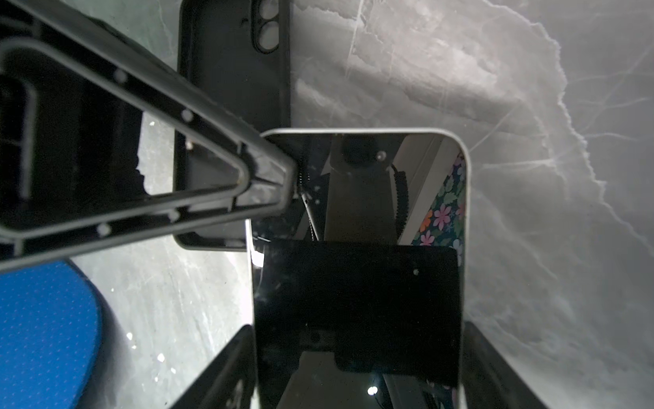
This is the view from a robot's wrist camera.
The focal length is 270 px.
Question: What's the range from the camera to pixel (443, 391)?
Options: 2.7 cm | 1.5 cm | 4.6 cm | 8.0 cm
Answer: 8.0 cm

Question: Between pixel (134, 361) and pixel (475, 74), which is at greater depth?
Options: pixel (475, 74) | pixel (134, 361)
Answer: pixel (134, 361)

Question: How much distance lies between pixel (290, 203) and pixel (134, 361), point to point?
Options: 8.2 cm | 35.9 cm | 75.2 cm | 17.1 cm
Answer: 17.1 cm

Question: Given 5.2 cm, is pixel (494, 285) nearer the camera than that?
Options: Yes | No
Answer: No

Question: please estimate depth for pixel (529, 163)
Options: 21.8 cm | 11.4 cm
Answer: 11.4 cm

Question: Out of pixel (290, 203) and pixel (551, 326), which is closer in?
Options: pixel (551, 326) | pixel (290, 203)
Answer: pixel (290, 203)

